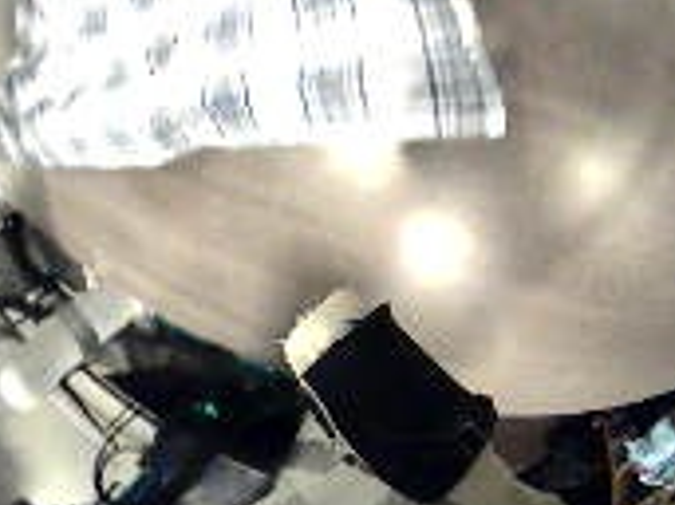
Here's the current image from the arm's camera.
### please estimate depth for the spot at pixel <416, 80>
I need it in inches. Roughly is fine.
5 in

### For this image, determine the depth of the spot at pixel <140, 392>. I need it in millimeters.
500 mm

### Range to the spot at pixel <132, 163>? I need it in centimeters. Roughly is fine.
21 cm

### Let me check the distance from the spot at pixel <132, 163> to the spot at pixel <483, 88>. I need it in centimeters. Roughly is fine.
26 cm

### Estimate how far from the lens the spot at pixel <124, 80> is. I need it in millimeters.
175 mm

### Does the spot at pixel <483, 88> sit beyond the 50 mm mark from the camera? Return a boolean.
True

